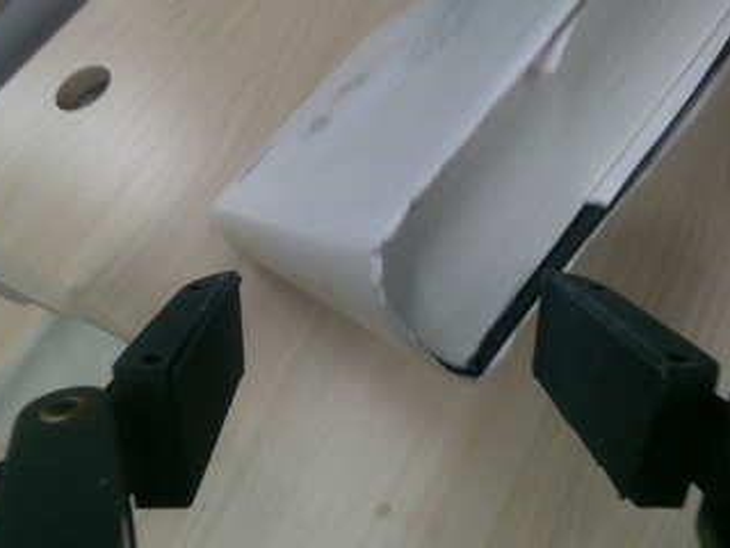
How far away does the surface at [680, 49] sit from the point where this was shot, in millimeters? 149 mm
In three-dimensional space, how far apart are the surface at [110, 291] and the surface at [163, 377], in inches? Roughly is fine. 10 in
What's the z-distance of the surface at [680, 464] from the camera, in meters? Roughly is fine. 0.07 m
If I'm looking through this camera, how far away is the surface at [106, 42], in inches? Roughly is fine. 16 in
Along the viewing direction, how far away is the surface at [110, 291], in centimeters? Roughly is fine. 29 cm
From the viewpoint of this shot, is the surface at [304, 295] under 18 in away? Yes
